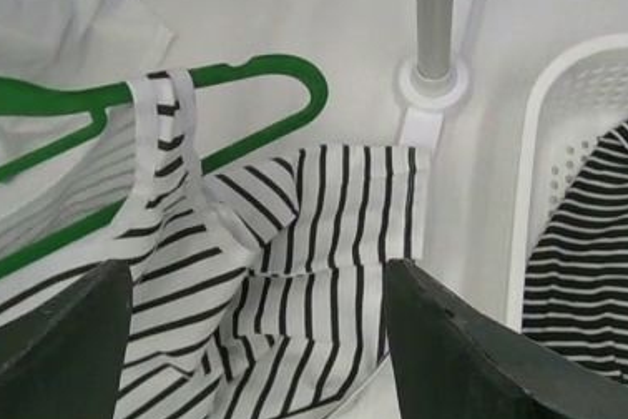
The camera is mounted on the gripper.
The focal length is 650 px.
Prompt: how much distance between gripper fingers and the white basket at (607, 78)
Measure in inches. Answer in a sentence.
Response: The white basket at (607, 78) lies roughly 16.3 inches from the fingertips.

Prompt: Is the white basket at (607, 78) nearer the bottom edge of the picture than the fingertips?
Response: No.

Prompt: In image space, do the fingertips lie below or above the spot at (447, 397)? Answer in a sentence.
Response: The fingertips appear above the spot at (447, 397) in the camera image.

